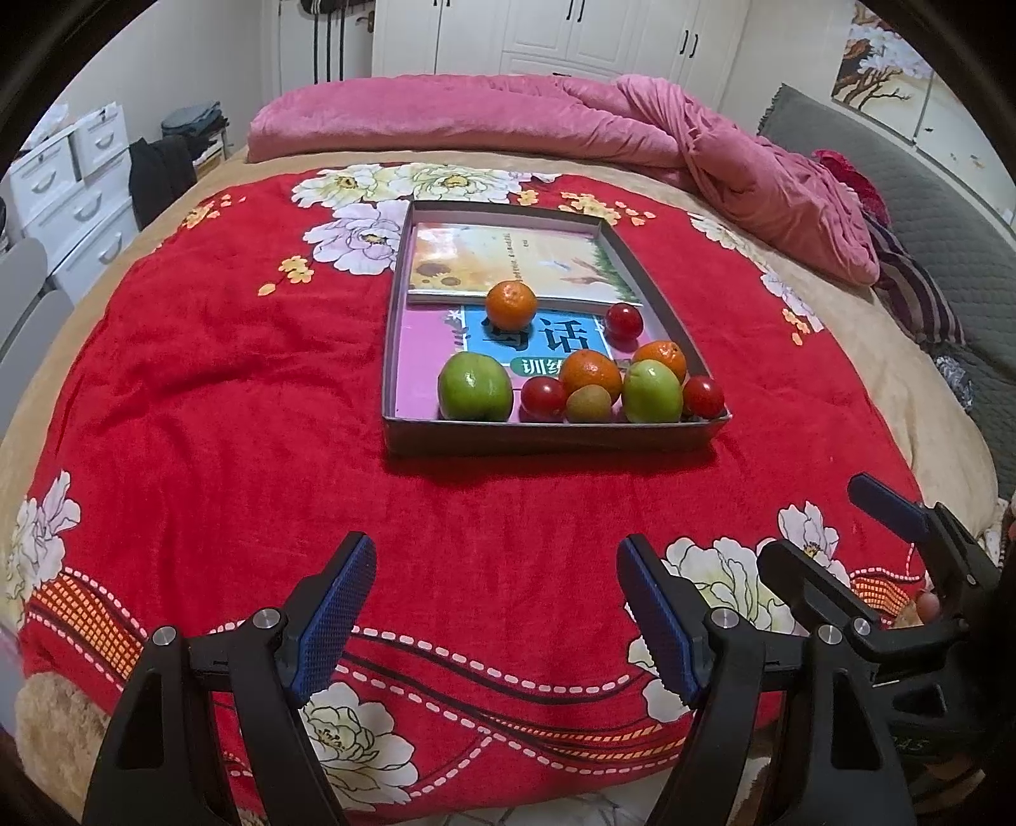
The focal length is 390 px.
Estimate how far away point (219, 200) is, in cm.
38.1
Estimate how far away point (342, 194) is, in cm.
39.5
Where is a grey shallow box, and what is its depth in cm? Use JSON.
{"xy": [547, 436], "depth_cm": 21.9}
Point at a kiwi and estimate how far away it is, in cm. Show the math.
Position in the image: (589, 404)
Endpoints: (566, 403), (612, 403)
Size in the image = 612 - 566 = 46 px
True size ≈ 2.7 cm
Distance = focal length * true size / size in the image = 390 * 2.7 / 46 = 22.9 cm
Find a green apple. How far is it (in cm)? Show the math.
Position in the image: (475, 386)
Endpoints: (437, 385), (512, 387)
Size in the image = sqrt((512 - 437)^2 + (387 - 385)^2) = 75 px
True size ≈ 4.2 cm
Distance = focal length * true size / size in the image = 390 * 4.2 / 75 = 21.8 cm
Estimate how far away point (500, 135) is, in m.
0.584
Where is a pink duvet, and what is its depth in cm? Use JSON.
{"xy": [572, 128], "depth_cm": 59.6}
